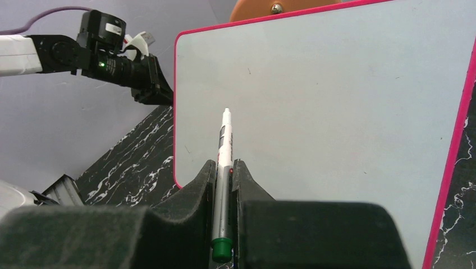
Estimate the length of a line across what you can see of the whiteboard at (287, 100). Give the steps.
Actual size ≈ 40.3 cm
Edge pixels: (175, 76), (452, 136)
Size in pixels = √((452 − 175)² + (136 − 76)²) = 283 px
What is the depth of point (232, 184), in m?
0.111
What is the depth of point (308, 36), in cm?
27.7
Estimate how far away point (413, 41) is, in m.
0.219
